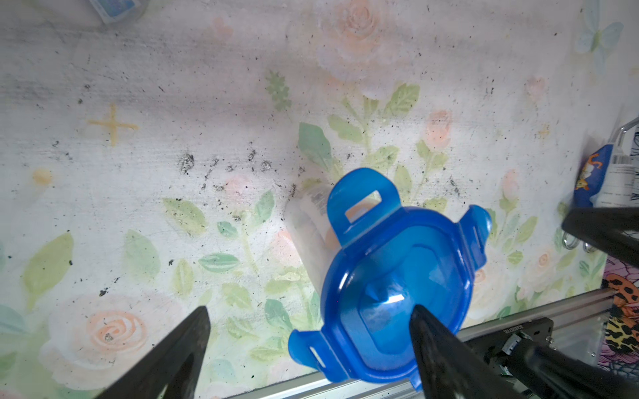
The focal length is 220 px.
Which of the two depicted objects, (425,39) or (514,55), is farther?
(514,55)

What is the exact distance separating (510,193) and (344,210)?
363 millimetres

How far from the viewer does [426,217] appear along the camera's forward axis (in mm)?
112

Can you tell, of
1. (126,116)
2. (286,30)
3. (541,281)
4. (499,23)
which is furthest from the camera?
(541,281)

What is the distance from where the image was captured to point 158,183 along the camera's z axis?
7.79 inches

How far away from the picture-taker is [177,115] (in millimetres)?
195

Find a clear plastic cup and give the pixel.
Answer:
[308,227]

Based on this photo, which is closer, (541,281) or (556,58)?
(556,58)

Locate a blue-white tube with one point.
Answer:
(618, 172)

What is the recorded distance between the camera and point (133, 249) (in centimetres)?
19.9

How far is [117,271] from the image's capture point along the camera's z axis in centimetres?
19.8

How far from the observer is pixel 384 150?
261 millimetres

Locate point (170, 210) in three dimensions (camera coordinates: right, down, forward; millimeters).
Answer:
(-129, 15, 204)

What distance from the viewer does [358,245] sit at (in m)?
0.107

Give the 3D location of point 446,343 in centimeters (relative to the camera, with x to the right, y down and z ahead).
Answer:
(4.3, 4.5, 7.2)

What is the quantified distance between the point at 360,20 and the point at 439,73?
0.114 m

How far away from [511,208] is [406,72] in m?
0.262

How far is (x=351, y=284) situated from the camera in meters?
0.107

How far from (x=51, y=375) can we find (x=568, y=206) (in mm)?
705
